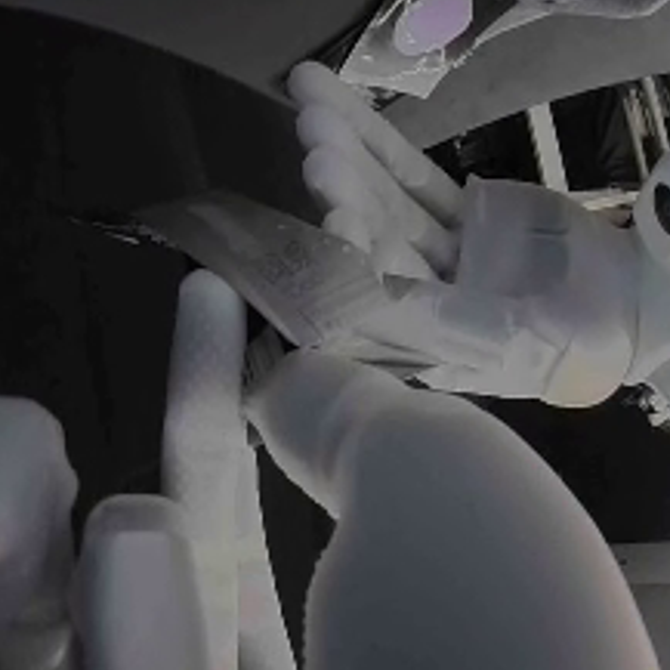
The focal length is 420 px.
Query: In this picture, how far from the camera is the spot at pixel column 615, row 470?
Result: Roughly 243cm.
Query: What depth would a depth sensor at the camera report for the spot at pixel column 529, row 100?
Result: The camera is 58cm from the spot at pixel column 529, row 100.
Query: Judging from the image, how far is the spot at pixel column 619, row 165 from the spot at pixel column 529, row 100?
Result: It comes to 146cm.
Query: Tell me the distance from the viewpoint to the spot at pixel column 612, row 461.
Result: Close to 245cm.
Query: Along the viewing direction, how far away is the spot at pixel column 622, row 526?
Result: The depth is 237cm.
